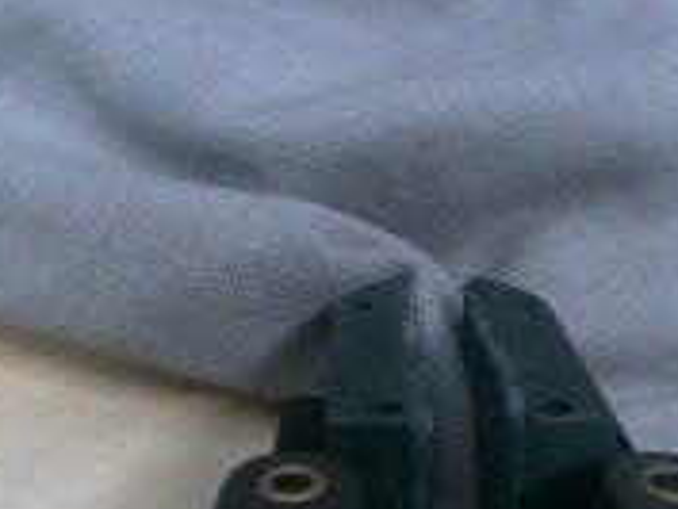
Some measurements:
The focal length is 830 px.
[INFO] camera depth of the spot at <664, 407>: 98 mm
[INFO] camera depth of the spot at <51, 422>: 108 mm
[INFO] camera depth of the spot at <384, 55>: 130 mm
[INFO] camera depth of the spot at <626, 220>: 112 mm
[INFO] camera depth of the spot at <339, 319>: 92 mm
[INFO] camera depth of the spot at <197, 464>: 106 mm
